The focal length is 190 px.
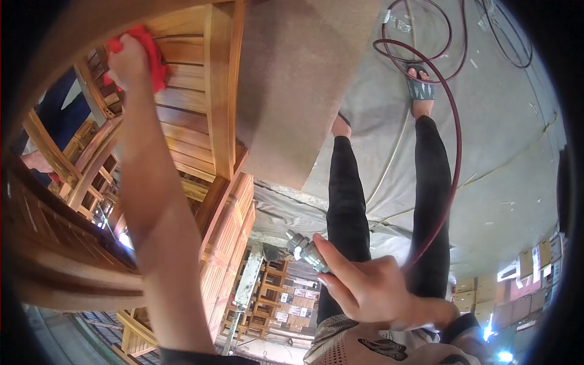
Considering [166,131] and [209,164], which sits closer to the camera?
[166,131]

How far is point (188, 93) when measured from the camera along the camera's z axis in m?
0.259

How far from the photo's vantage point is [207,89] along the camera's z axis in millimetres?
246

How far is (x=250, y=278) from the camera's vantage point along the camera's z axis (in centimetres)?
299.3

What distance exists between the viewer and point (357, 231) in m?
0.495

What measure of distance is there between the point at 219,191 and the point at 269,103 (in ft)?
0.813

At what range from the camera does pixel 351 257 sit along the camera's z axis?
0.490 meters

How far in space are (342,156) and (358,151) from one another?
312 millimetres

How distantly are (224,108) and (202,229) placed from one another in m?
0.274

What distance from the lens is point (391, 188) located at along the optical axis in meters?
1.020

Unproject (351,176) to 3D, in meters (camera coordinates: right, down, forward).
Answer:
(0.219, -0.052, 0.605)

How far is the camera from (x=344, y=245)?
0.501m

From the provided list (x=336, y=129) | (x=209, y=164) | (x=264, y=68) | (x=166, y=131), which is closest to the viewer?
(x=264, y=68)

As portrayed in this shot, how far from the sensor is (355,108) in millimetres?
671

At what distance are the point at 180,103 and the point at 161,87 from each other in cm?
5.3

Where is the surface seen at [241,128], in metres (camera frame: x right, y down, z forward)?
(-0.131, -0.185, 0.508)

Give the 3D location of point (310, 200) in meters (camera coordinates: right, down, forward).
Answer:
(0.178, 0.057, 1.381)

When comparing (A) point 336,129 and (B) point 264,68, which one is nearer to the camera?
(B) point 264,68

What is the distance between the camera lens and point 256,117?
451 millimetres

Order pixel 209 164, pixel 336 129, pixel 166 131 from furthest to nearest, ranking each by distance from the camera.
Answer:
pixel 336 129, pixel 209 164, pixel 166 131

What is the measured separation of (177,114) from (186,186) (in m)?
0.786

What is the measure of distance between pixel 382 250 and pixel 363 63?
7.239ft
